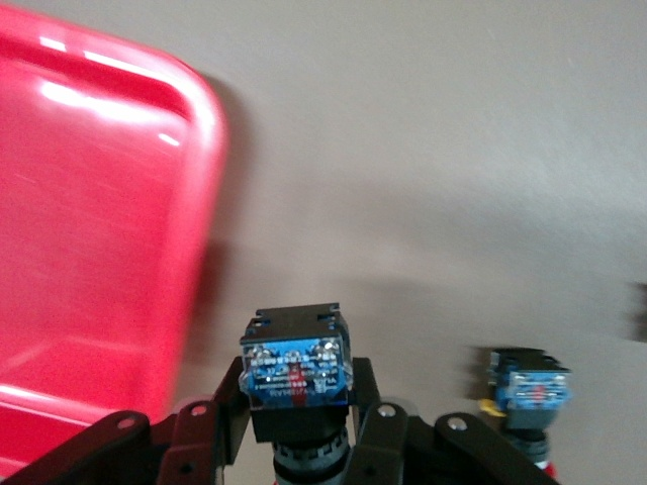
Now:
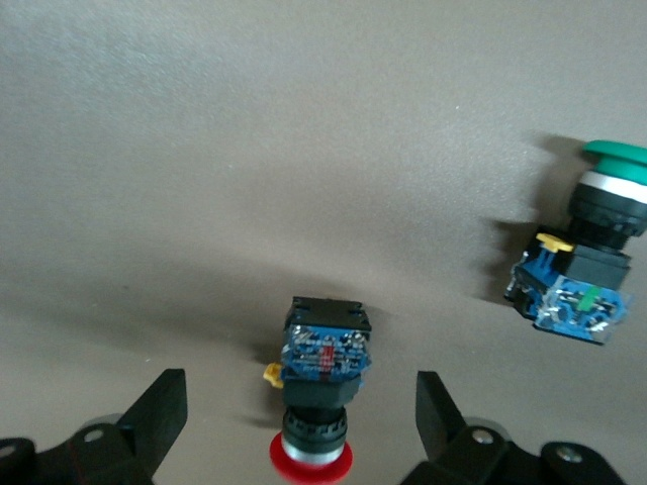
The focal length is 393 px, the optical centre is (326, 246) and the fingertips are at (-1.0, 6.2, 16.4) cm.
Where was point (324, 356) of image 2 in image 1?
[538, 392]
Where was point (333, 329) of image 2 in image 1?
[542, 373]
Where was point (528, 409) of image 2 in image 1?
out of view
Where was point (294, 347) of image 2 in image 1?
[516, 387]
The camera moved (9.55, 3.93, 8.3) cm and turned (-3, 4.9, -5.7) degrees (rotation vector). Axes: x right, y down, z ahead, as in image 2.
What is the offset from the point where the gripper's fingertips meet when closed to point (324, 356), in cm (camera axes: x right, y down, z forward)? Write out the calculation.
Match in image 1: (538, 392)
Lens distortion: small
With the camera's turn undone = (538, 392) rotated by (3, -4.9, 5.7) degrees = (480, 381)
Disparity in x = 480 - 324 = 156 px
Pixels from centre = 480 - 326 = 154 px
Depth = (focal length * move right - pixels from centre * move ahead) / disparity = (393 * 9.55 - 154 * 8.3) / 156 = (3753.15 - 1278.2) / 156 = 2474.95 / 156 = 15.9 cm
Right of the camera = (x - centre x) * depth / focal length = (324 - 326) * 15.9 / 393 = -0.1 cm
Down from the camera = (y - centre y) * depth / focal length = (356 - 246) * 15.9 / 393 = 4.5 cm
From the fingertips = (right, down, depth) - fingertips = (-0.1, 4.5, 15.9) - (-1.0, 6.2, 16.4) = (0.9, -1.7, -0.5) cm
Would the fingertips close on that exact spot? no
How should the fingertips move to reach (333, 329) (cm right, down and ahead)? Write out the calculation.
Match in image 1: (542, 373)
Lens distortion: small
With the camera's turn undone = (542, 373) rotated by (3, -4.9, 5.7) degrees = (485, 364)
Disparity in x = 485 - 333 = 152 px
Pixels from centre = 485 - 326 = 159 px
Depth = (focal length * move right - pixels from centre * move ahead) / disparity = (393 * 9.55 - 159 * 8.3) / 152 = (3753.15 - 1319.7) / 152 = 2433.45 / 152 = 16.0 cm
Right of the camera = (x - centre x) * depth / focal length = (333 - 326) * 16.0 / 393 = 0.3 cm
Down from the camera = (y - centre y) * depth / focal length = (329 - 246) * 16.0 / 393 = 3.4 cm
From the fingertips = (right, down, depth) - fingertips = (0.3, 3.4, 16.0) - (-1.0, 6.2, 16.4) = (1.3, -2.8, -0.4) cm
Would the fingertips close on that exact spot? no
